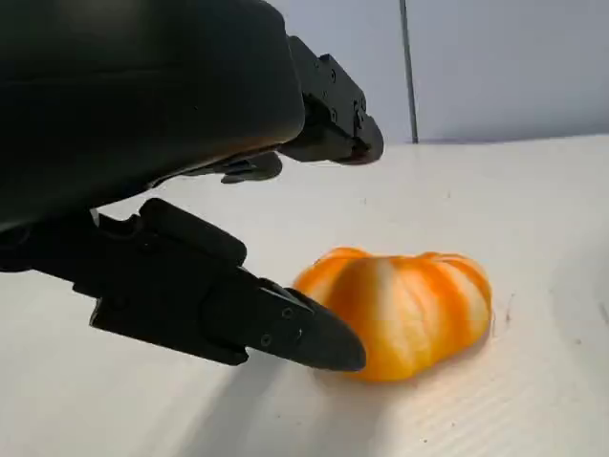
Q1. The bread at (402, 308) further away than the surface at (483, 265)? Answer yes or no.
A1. No

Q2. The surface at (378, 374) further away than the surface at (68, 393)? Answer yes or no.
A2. No

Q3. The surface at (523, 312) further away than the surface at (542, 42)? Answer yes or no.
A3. No

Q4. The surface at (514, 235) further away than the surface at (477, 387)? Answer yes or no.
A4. Yes

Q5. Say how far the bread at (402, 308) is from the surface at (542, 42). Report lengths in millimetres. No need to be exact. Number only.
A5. 369

